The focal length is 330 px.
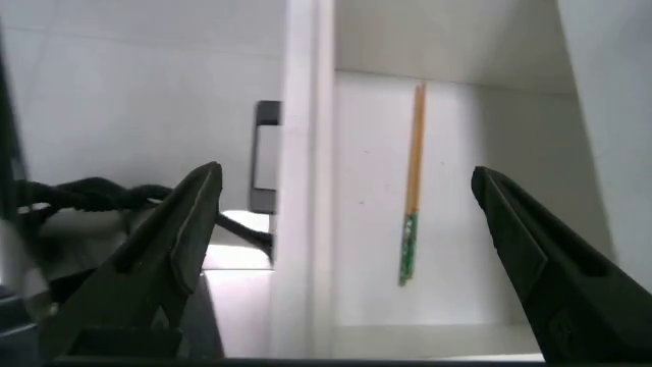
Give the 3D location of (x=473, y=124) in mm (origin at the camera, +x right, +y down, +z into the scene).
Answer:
(189, -71, 422)

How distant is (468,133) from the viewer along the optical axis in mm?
418

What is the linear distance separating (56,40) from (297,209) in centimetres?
92.0

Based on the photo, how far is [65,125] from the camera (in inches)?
28.33

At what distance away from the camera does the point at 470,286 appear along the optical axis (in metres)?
0.356

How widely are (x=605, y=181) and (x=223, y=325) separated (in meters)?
0.424

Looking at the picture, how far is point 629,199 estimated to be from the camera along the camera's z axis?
18.4cm

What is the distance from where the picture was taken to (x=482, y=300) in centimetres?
35.3

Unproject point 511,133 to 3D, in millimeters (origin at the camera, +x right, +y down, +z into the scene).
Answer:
(240, -61, 425)

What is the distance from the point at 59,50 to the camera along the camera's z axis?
0.769m

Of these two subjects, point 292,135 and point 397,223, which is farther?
point 397,223

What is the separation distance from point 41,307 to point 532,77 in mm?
555

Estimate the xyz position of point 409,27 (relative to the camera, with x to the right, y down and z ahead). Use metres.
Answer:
(0.087, -0.157, 0.341)

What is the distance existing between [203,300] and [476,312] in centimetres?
33.2

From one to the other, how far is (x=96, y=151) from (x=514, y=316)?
0.803 m

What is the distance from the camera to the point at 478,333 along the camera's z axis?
1.019ft

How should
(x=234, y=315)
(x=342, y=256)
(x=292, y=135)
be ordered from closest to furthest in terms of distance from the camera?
(x=292, y=135)
(x=342, y=256)
(x=234, y=315)

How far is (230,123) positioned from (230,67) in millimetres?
147

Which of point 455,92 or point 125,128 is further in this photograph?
point 125,128

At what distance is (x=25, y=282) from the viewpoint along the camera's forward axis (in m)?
0.243

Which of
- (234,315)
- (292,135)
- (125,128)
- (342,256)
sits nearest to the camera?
(292,135)

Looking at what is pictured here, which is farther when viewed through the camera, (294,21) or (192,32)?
(192,32)

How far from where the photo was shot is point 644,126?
17.8 cm
